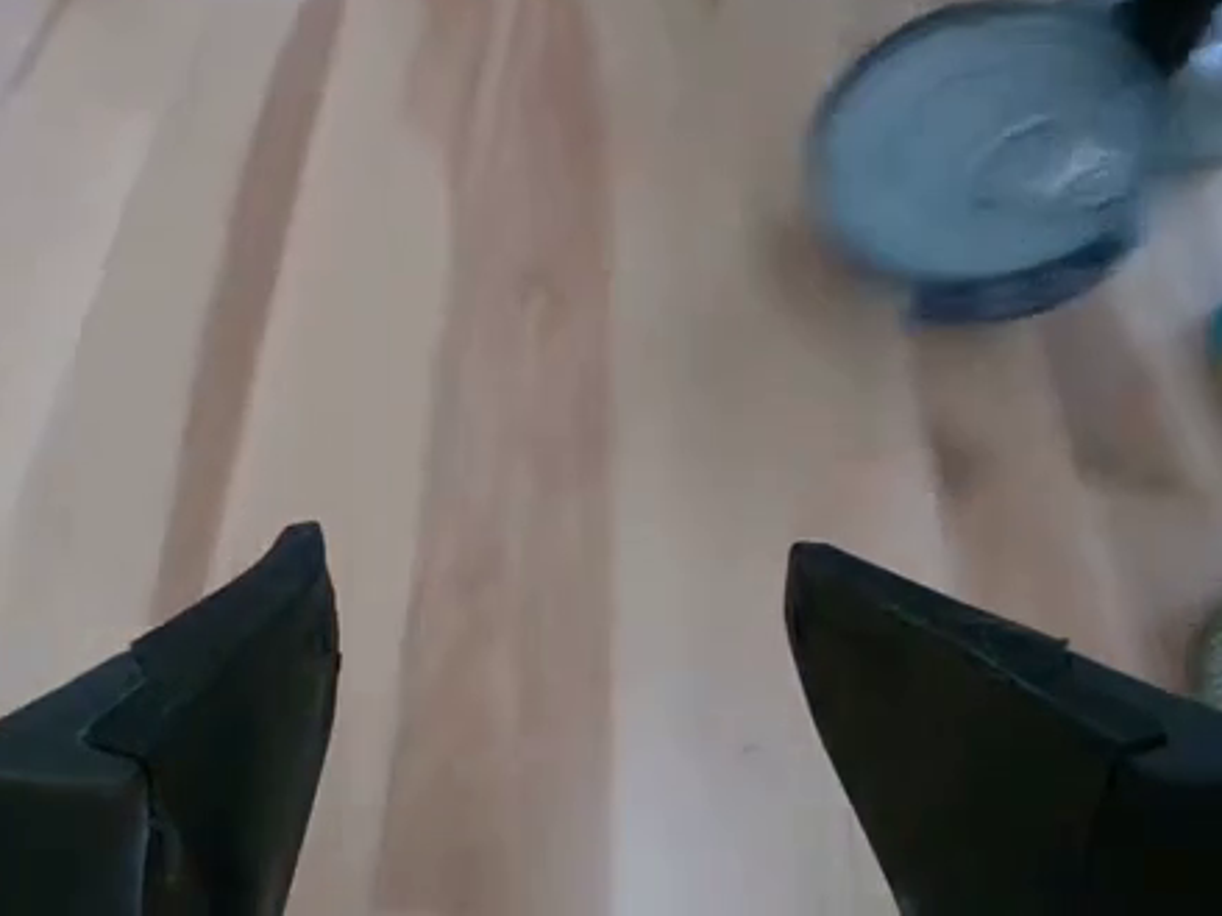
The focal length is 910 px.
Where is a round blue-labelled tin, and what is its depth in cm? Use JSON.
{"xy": [986, 126], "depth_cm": 22.2}
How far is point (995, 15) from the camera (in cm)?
21.5
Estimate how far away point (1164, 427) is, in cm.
26.0
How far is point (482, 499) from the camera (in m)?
0.215
